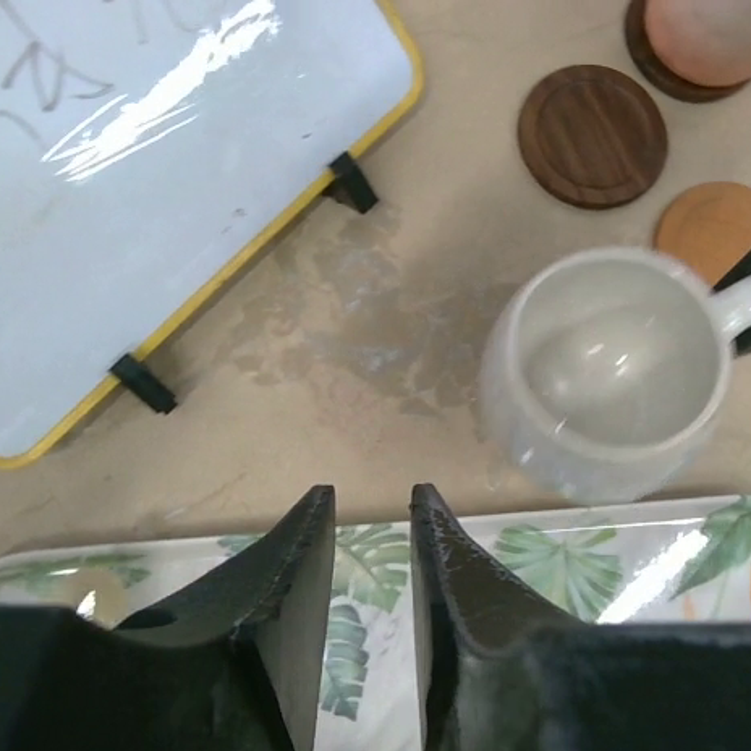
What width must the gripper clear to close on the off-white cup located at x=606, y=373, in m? It measures about 0.080 m.
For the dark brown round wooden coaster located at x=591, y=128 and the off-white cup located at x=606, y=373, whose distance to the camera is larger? The dark brown round wooden coaster is more distant.
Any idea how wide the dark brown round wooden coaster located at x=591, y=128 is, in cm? The dark brown round wooden coaster located at x=591, y=128: about 8.8 cm.
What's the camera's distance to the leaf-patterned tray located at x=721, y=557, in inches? Close to 13.4 in.
